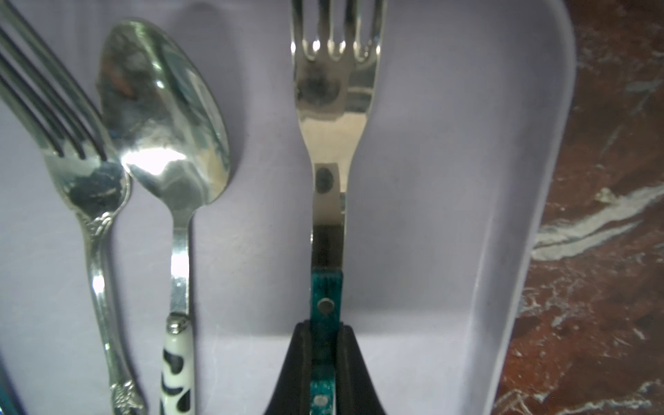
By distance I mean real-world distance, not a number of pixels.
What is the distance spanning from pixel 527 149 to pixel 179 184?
0.419 ft

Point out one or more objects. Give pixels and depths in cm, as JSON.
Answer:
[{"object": "cow-pattern handle", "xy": [178, 370], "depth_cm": 9.9}, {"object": "teal-handled fork", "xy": [332, 107], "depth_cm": 7.4}, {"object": "ornate fork", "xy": [90, 172], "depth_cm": 8.4}]

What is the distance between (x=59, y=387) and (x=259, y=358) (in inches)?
3.77

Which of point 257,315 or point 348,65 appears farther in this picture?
point 257,315

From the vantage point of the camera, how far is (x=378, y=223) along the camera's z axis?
9.4 centimetres

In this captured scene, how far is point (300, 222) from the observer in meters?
0.093

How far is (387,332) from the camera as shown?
0.109 meters

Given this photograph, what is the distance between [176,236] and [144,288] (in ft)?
0.093

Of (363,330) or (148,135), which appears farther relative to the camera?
(363,330)

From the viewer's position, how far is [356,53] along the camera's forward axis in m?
0.070

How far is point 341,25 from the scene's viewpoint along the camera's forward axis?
0.221ft

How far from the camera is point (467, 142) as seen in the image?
0.087 meters

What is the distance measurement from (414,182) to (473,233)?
34 millimetres

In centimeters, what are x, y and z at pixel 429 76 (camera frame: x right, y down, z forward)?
(3.5, -4.1, 8.0)

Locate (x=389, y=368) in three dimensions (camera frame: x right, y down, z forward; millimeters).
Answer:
(31, 75, 114)

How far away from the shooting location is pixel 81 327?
0.102m

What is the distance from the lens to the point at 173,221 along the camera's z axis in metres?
0.090
